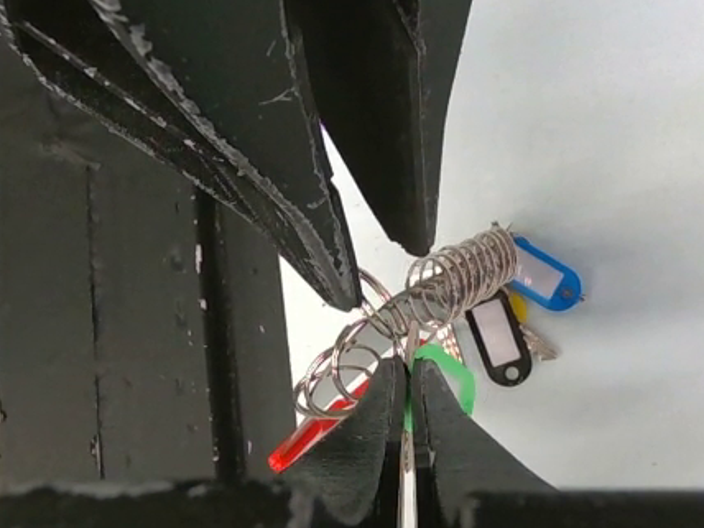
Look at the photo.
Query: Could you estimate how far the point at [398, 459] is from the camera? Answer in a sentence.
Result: That's 9.1 cm.
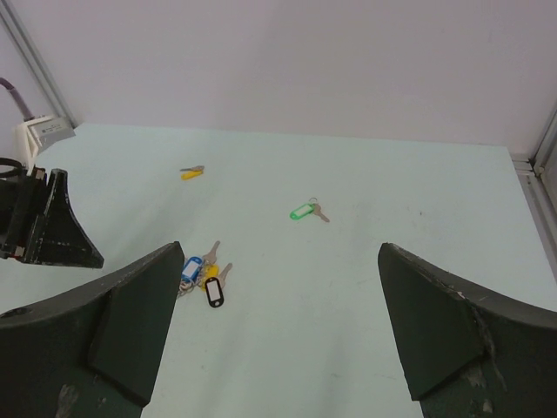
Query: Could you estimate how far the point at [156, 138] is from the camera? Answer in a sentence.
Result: That's 84.5 cm.
